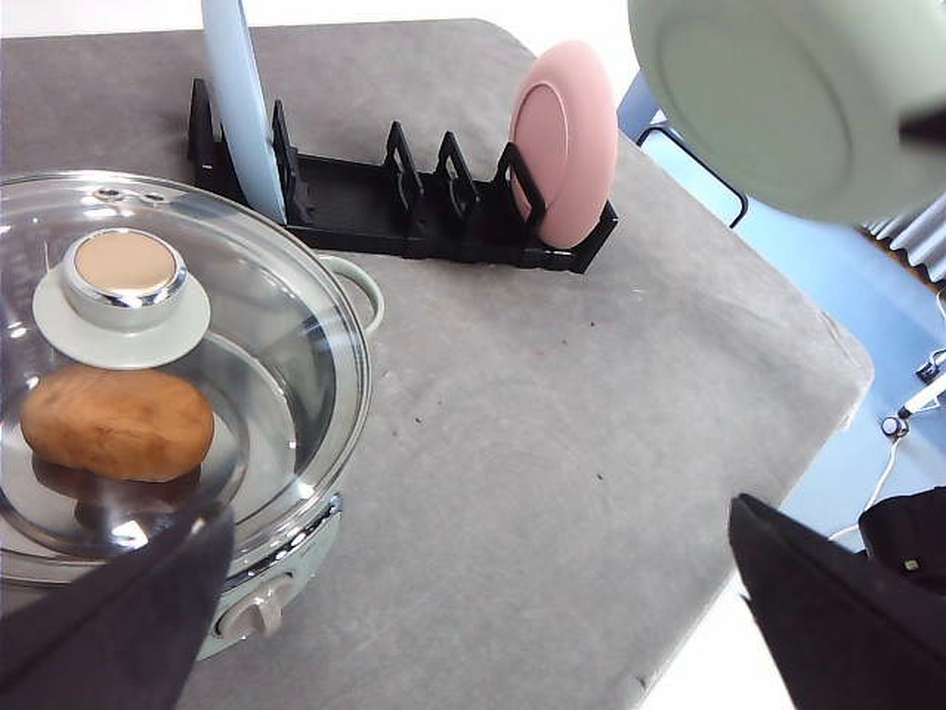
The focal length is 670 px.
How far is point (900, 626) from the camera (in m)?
0.082
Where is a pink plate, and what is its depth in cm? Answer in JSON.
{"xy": [563, 129], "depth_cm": 63.0}
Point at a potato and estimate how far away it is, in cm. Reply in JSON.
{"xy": [129, 425], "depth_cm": 34.7}
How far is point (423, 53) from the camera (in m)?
0.961
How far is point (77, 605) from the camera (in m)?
0.090
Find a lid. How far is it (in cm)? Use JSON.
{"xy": [277, 361], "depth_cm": 45.5}
